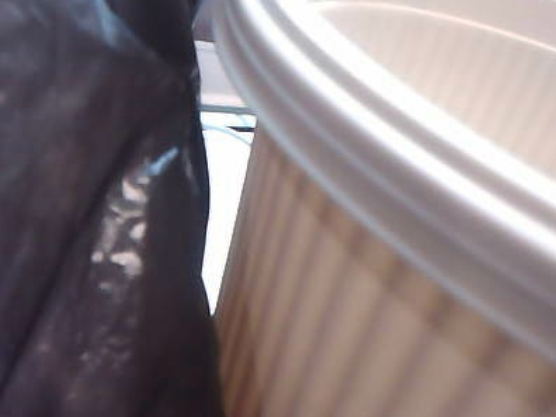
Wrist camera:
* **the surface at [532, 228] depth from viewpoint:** 2.9 in
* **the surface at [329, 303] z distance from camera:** 4.5 in
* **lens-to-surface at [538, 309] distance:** 2.9 in
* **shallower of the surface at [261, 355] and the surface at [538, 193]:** The surface at [538, 193]
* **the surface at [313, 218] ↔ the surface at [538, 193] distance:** 1.8 in
